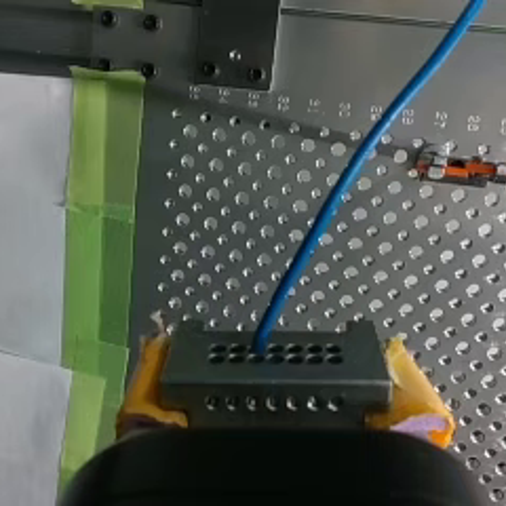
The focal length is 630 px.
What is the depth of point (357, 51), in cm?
39.9
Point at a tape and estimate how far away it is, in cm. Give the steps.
Pixel: (102, 159)
Endpoints: (65, 279), (132, 283)
Size in pixels = sqrt((132 - 65)^2 + (283 - 279)^2) = 67 px
True size ≈ 5.1 cm
Depth = focal length * true size / size in pixels = 630 * 5.1 / 67 = 48.0 cm
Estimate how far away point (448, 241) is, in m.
0.413
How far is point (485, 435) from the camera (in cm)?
43.5
